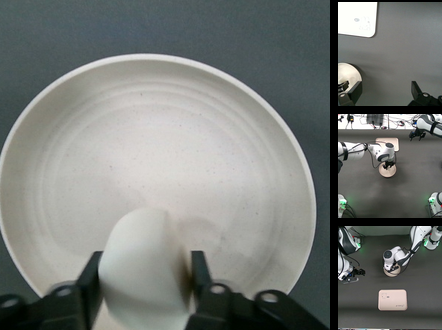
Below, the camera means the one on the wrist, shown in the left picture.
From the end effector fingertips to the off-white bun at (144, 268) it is 30 millimetres.
